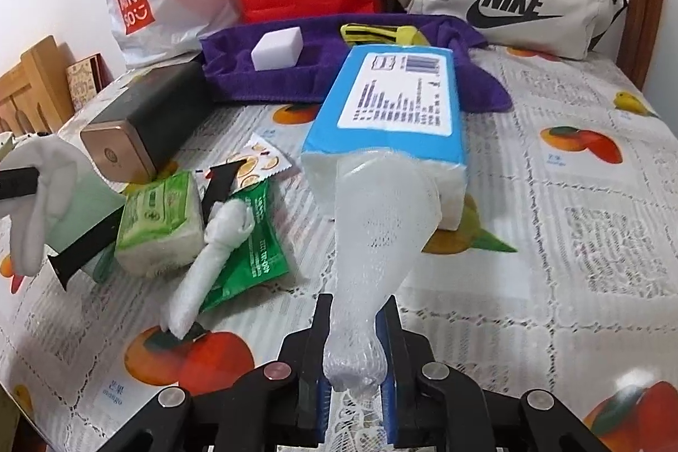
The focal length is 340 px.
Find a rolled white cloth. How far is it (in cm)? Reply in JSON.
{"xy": [213, 256], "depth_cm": 17.5}
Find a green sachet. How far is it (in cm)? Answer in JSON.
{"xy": [255, 262], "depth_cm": 18.6}
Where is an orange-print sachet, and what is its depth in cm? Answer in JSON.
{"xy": [260, 165], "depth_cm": 25.3}
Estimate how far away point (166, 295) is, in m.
0.186
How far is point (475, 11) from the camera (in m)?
0.396
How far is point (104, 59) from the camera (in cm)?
68.8
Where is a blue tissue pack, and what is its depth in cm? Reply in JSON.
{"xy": [394, 106], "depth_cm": 19.7}
